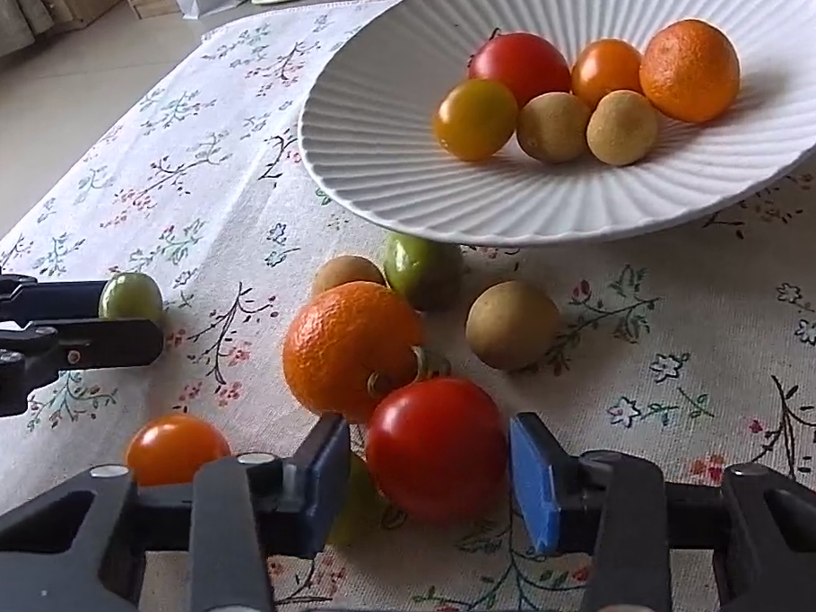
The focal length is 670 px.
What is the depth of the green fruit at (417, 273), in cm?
20.6
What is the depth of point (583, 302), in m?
0.199
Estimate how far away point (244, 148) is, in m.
0.322
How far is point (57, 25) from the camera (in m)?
1.861
